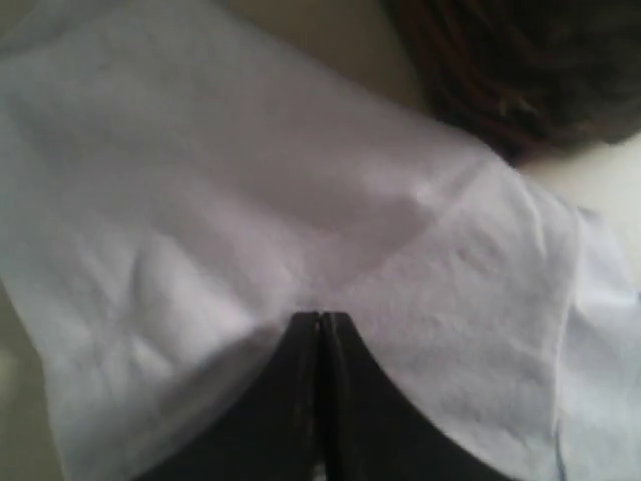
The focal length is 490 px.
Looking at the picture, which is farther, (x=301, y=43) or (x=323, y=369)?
(x=301, y=43)

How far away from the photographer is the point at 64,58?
0.406 feet

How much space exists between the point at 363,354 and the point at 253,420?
0.028m

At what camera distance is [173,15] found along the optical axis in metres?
0.133

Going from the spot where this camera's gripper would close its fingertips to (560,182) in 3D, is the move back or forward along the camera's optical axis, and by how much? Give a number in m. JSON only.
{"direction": "forward", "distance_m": 0.033}

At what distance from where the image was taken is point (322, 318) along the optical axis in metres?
0.112

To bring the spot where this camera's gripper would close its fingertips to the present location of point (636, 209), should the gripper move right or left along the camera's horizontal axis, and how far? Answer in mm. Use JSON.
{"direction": "right", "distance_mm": 98}

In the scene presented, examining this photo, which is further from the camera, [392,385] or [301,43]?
[301,43]

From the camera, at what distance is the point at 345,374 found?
0.087m

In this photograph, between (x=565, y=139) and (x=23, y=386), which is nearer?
(x=23, y=386)

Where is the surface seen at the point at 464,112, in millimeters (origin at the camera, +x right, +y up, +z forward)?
(44, 32, 149)

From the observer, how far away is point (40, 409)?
10.6cm

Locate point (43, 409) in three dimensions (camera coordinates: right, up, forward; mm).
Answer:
(-59, -41, 106)

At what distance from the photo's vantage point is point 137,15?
0.131 meters

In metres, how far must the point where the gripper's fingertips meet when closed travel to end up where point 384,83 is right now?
0.079

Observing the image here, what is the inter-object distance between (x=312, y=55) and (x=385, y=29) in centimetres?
2.5

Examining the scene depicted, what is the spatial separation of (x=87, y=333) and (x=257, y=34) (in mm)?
90

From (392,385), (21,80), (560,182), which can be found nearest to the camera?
(392,385)

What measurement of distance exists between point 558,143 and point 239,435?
0.426 feet

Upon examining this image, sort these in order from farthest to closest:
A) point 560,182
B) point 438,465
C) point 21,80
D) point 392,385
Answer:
point 560,182 > point 21,80 > point 392,385 > point 438,465

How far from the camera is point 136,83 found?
126mm

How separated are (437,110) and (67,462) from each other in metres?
0.130

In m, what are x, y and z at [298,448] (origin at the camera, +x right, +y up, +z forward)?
(-0.003, -0.030, 0.065)

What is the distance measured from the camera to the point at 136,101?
12.5cm

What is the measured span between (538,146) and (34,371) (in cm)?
14.7

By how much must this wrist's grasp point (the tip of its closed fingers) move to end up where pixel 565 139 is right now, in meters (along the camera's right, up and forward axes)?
(0.073, 0.056, 0.031)

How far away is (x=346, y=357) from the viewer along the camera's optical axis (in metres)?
0.093
